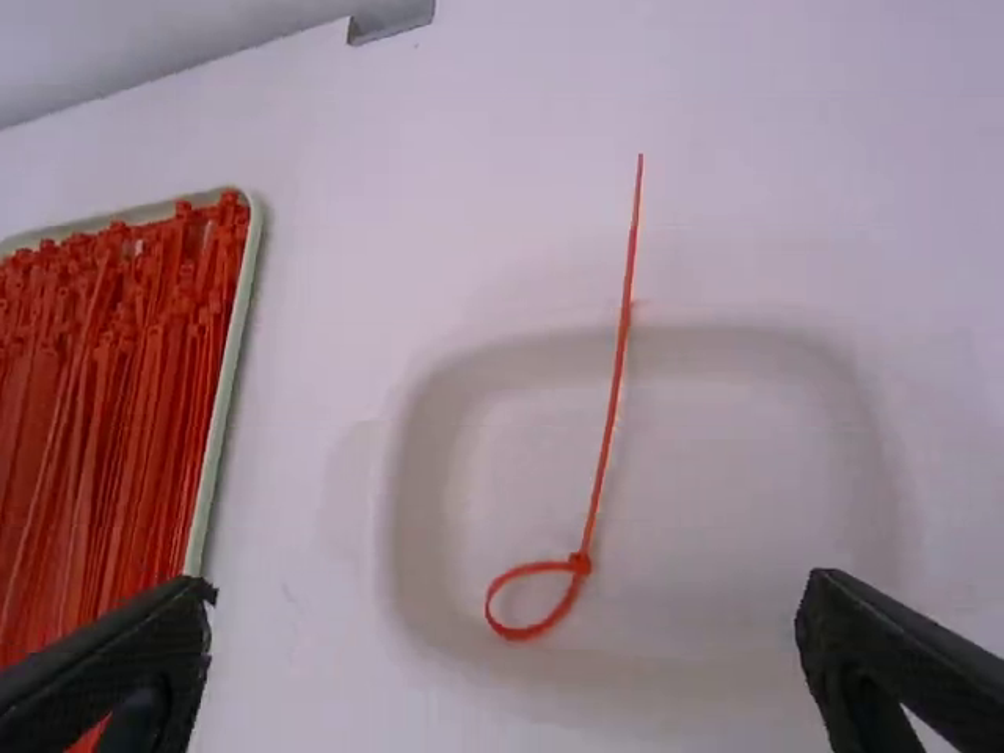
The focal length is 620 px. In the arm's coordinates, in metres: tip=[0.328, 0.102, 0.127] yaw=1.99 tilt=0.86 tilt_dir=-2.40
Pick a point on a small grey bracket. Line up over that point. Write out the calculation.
Small grey bracket: at (371, 27)
Spot straight below the gripper: (655, 608)
Error right in the image: about -0.155 m
Error up in the image: about 0.367 m
Image right, in the arm's axes = (cos(yaw), sin(yaw)) = (cos(1.99), sin(1.99)) = (-0.407, 0.913)
Image up, in the arm's axes = (-sin(yaw), cos(yaw)) = (-0.913, -0.407)
Move = error right * image right + error up * image up = -0.155 * (-0.407, 0.913) + 0.367 * (-0.913, -0.407) = (-0.272, -0.291) m
New position = tip + move = (0.328, 0.102) + (-0.272, -0.291) = (0.056, -0.189) m
Length of the move = sqrt((-0.272)^2 + (-0.291)^2) = 0.398 m
Already lined up (within 0.02 m)? 0.398 >= 0.02, so no
